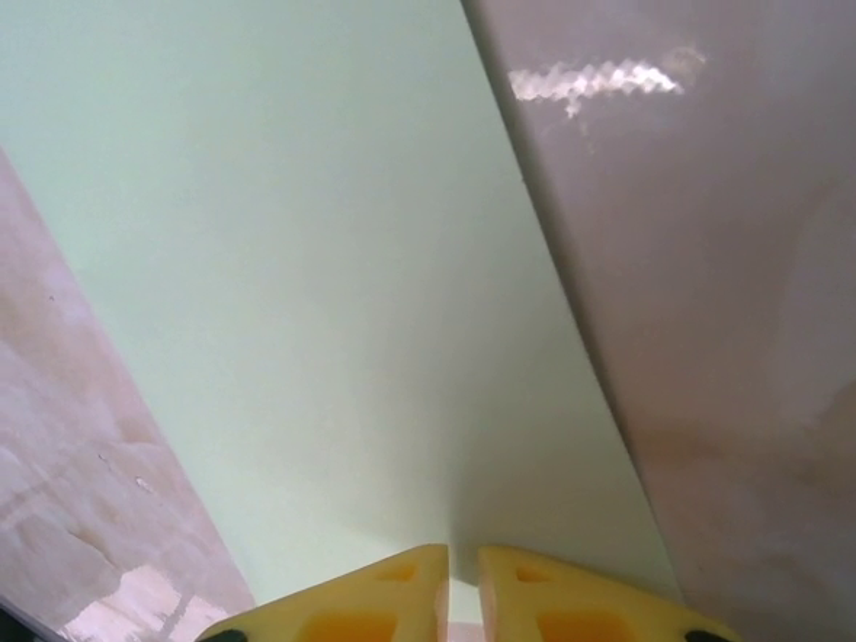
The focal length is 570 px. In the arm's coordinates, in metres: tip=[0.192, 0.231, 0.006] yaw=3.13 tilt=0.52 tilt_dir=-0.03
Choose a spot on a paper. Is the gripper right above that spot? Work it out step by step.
Paper: at (276, 188)
Where the gripper would land: (469, 570)
Gap right in the image ≈ -0.028 m
Gap up in the image ≈ 0.059 m
Image right, in the arm's axes = (cos(yaw), sin(yaw)) = (cos(3.13), sin(3.13)) = (-1.000, 0.012)
Image up, in the arm's axes = (-sin(yaw), cos(yaw)) = (-0.012, -1.000)
Move = gap right × image right + gap up × image up = -0.028 × (-1.000, 0.012) + 0.059 × (-0.012, -1.000) = (0.027, -0.059) m
Goal = tip + move = (0.192, 0.231) + (0.027, -0.059) = (0.219, 0.172) m
Distance to move = √(0.027² + (-0.059)²) = 0.065 m
Lined up (within 0.02 m)? 0.065 ≥ 0.02, so no
